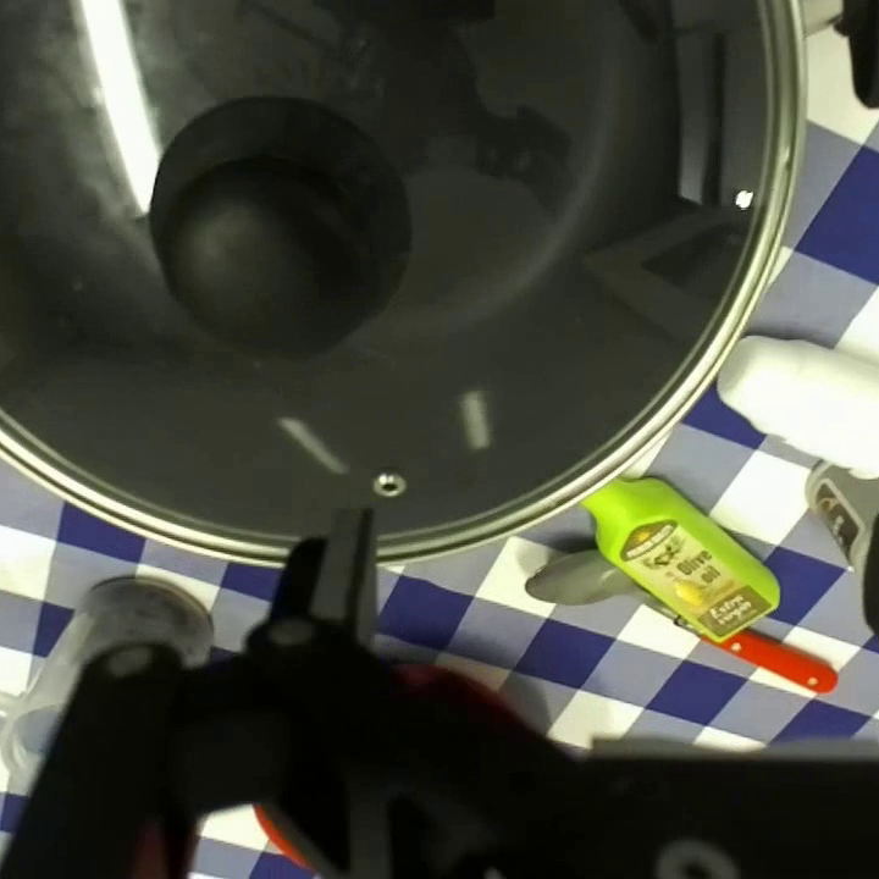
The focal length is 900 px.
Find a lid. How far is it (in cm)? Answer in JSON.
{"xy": [304, 258], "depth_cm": 18.4}
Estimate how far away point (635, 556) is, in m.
0.400
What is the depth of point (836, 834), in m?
0.086
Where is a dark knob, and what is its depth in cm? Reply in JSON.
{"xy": [260, 239], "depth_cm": 18.3}
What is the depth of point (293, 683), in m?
0.107
